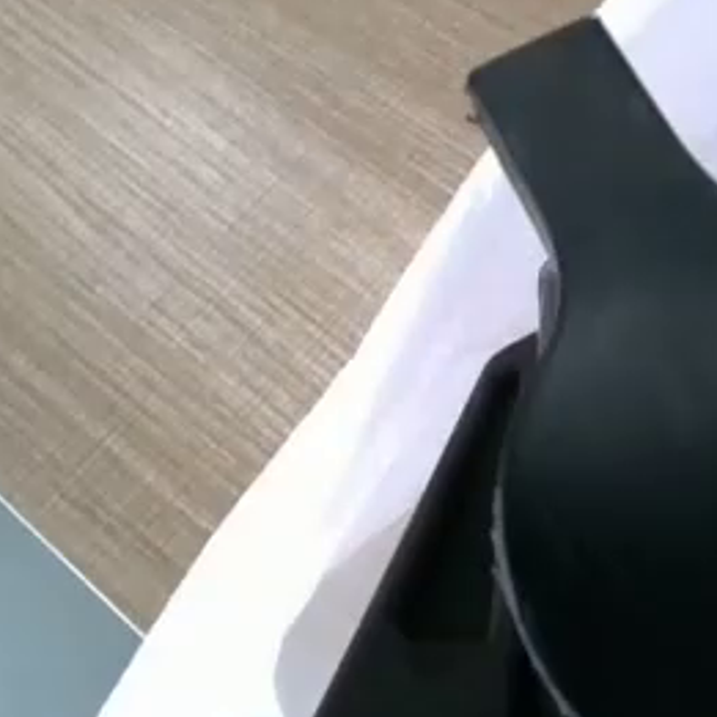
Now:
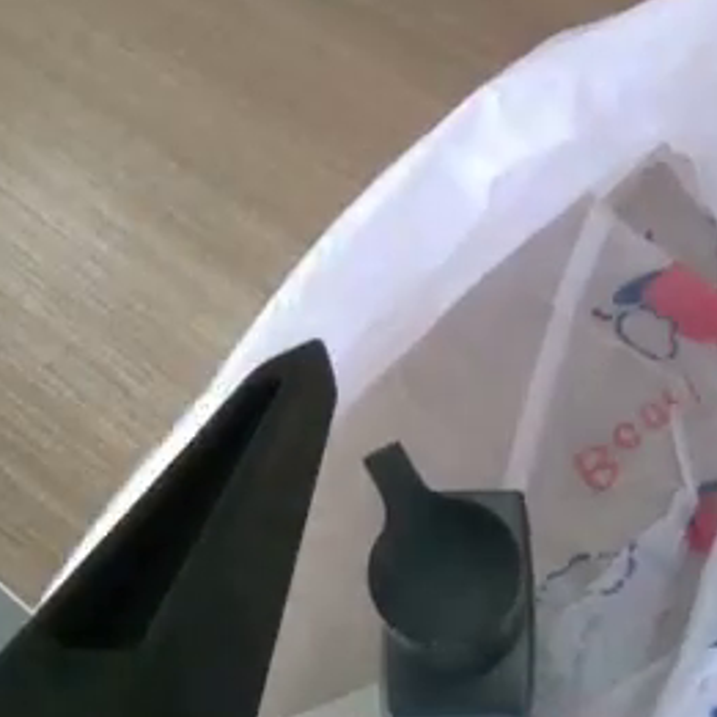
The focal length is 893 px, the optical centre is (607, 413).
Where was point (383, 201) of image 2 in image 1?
[636, 21]
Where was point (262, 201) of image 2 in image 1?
[415, 75]
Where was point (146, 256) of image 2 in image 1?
[272, 153]
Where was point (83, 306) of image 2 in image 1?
[196, 221]
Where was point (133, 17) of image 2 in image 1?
out of view
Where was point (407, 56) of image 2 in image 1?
out of view
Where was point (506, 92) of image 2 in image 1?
out of view
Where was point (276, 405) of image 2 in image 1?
on the gripper
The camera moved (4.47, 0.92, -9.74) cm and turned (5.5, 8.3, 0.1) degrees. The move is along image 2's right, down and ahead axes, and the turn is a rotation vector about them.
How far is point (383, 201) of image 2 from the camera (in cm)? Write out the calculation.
Same point in image 1: (636, 21)
Lens distortion: small
Corrected for the turn = (636, 21) rotated by (-5.5, -8.3, -0.1) degrees = (507, 118)
Parallax in x = 507 - 383 = 124 px
Pixels from centre = 507 - 607 = -100 px
Depth = (focal length * move right - pixels from centre * move ahead) / parallax = (893 * 4.47 - (-100) * (-9.74)) / 124 = (3991.71 - 974) / 124 = 3017.71 / 124 = 24.3 cm
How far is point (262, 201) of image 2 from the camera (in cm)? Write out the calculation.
Same point in image 1: (415, 75)
Lens distortion: small
Corrected for the turn = (415, 75) rotated by (-5.5, -8.3, -0.1) degrees = (282, 158)
Parallax in y = 158 - 201 = -43 px
Pixels from centre = 158 - 413 = -255 px
Depth = (focal length * move down - pixels from centre * move ahead) / parallax = (893 * 0.92 - (-255) * (-9.74)) / (-43) = (821.56 - 2483.7) / (-43) = -1662.14 / (-43) = 38.7 cm
